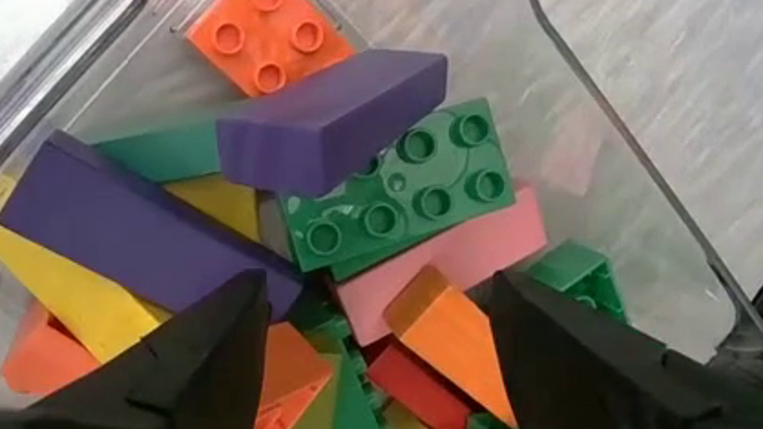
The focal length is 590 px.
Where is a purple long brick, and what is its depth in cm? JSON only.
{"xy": [331, 117], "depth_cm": 11.5}
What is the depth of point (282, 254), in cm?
18.0
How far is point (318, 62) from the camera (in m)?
0.17
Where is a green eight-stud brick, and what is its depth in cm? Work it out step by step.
Position in the image: (404, 192)
Endpoints: (290, 244), (500, 145)
Span in the image = √((500 − 290)² + (244 − 145)²) = 232 px
True span ≈ 6.6 cm
Distance from the camera = focal length × true span / span in the image = 590 × 6.6 / 232 = 16.8 cm
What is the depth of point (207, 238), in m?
0.15
